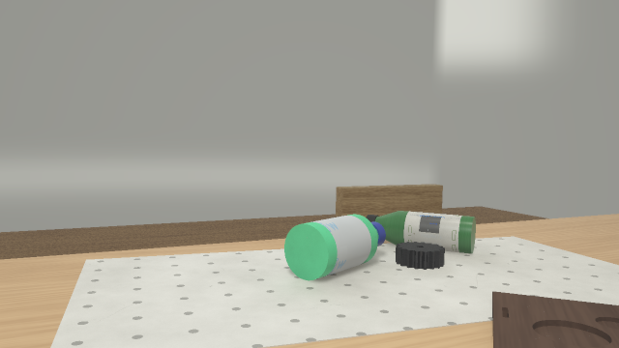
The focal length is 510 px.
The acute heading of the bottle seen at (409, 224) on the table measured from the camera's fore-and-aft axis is 65°.
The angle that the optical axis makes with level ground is 4°.
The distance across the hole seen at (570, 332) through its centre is 50 mm.
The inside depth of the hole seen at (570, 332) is 5 mm.
